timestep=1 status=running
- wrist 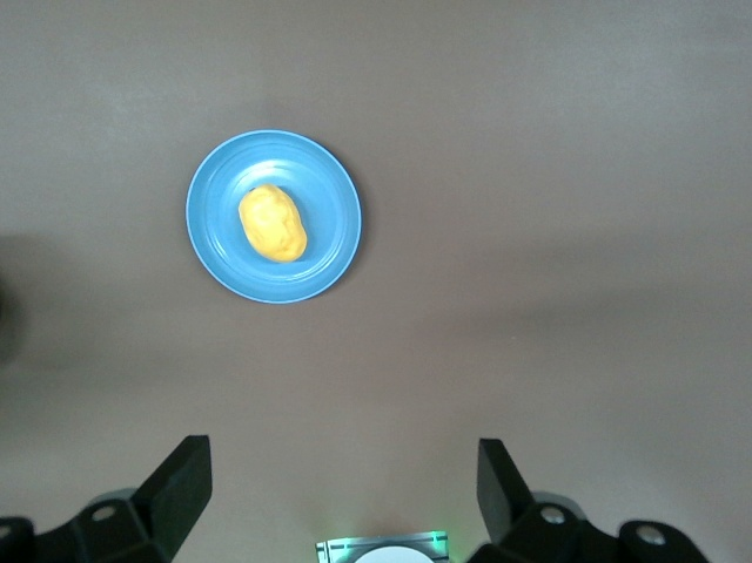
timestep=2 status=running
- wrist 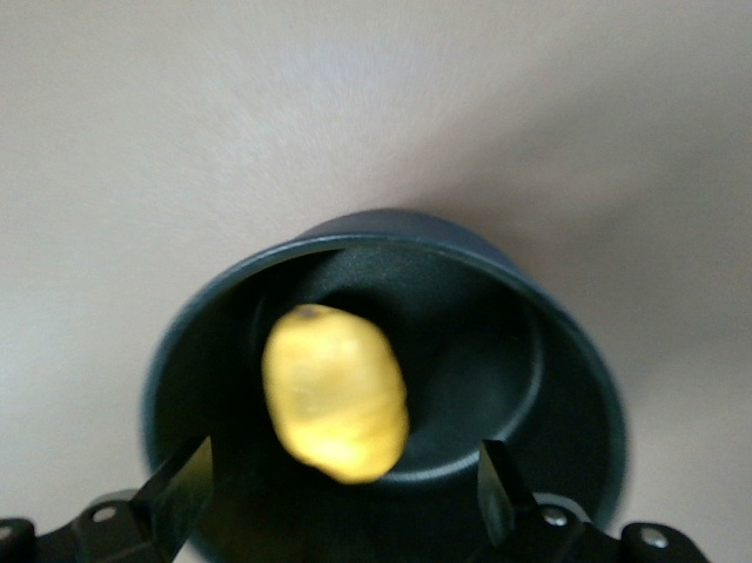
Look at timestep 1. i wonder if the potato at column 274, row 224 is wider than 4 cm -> Yes
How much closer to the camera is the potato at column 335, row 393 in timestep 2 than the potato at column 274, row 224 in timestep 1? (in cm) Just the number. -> 31.0
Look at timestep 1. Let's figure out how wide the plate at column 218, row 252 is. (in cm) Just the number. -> 20.3
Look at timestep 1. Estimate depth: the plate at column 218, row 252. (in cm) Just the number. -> 54.0
